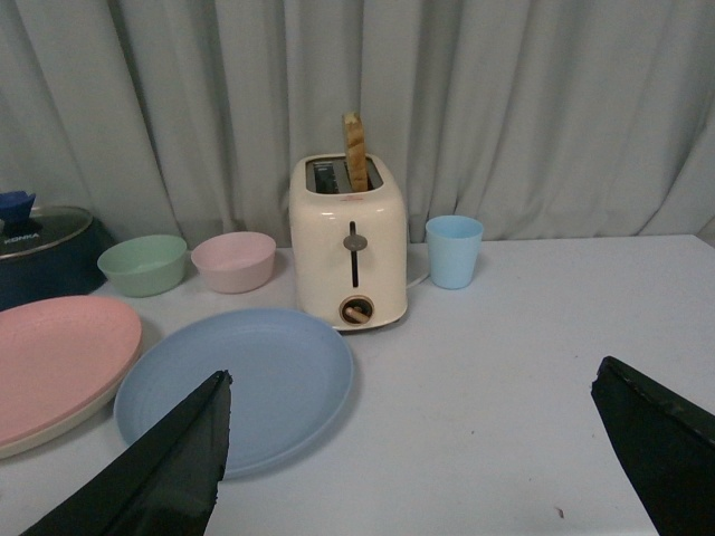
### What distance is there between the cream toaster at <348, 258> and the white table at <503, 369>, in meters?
0.206 meters.

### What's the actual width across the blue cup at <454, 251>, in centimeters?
6.6 centimeters.

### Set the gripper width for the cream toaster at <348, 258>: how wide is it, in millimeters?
127 millimeters.

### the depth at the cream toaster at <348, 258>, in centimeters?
47.7 centimeters.

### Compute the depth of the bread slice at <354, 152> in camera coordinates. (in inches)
20.1 inches.

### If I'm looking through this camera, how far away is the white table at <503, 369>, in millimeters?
481 millimeters.

